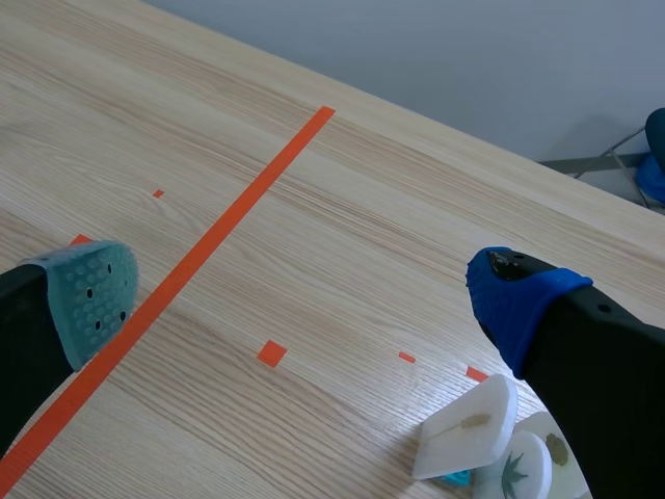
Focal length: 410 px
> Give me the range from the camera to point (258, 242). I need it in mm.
416 mm.
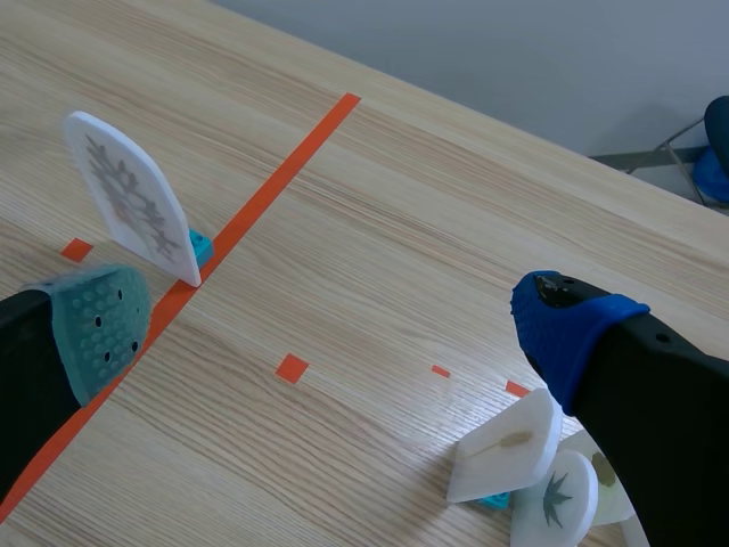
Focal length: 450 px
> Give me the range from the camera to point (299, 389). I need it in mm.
345 mm.
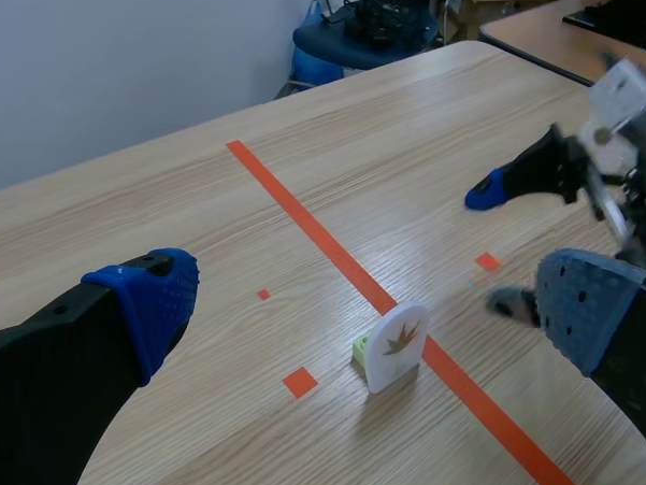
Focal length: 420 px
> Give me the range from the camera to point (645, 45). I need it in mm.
772 mm.
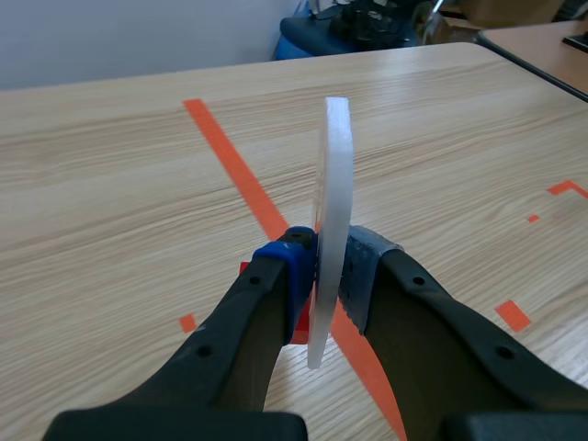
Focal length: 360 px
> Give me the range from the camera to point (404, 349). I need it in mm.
104 mm.
